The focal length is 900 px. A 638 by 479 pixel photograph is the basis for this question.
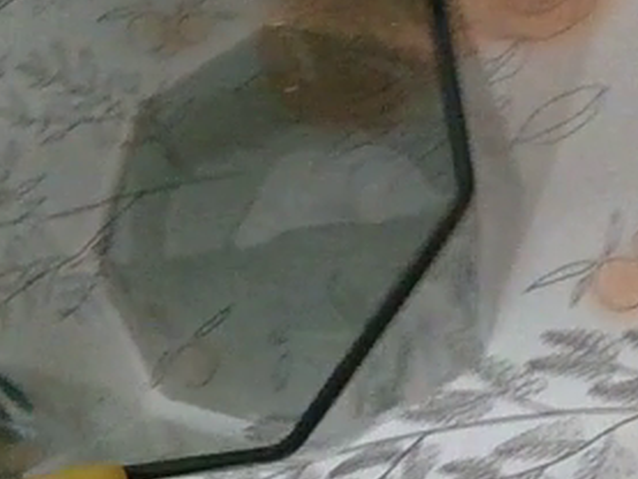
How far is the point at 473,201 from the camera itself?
18.6cm

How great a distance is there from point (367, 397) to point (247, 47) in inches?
3.17

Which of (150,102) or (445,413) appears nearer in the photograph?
(445,413)

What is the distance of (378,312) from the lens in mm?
188

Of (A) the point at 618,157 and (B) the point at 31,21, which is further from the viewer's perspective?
(B) the point at 31,21

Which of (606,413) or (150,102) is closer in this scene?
(606,413)

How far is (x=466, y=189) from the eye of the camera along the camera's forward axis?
0.19 meters

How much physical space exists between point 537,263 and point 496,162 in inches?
0.90

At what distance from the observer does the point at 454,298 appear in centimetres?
18.5

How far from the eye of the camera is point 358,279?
0.621 feet

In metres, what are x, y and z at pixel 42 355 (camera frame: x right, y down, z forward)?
(-0.059, 0.025, 0.203)

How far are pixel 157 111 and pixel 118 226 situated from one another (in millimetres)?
27

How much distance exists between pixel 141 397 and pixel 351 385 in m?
0.04

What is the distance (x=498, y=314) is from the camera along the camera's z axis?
0.598 feet

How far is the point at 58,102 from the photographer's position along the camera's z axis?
0.21 meters

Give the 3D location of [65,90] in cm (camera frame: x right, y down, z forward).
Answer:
(-5.7, -3.4, 20.9)

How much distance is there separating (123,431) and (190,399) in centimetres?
1.6

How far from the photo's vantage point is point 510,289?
18.2cm

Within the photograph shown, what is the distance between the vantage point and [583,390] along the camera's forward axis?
177 mm

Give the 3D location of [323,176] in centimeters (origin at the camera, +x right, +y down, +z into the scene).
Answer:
(0.1, -1.4, 19.4)

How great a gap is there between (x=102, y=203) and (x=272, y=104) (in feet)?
0.14
